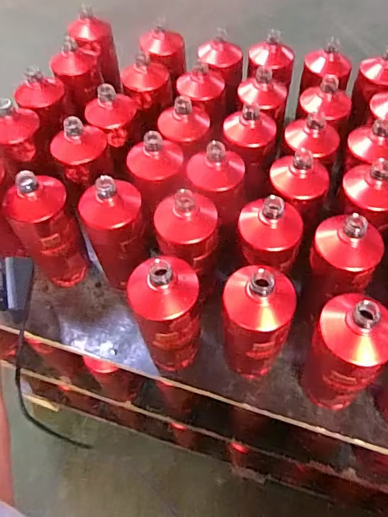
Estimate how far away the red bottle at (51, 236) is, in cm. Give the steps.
Edge pixels: (23, 170), (66, 288)
Real size ≈ 17.9 cm
Apparent size = √((66 − 23)² + (288 − 170)²) = 126 px
Focal length ≈ 430 px
Distance = focal length × real size ÷ apparent size = 430 × 17.9 ÷ 126 = 61.1 cm
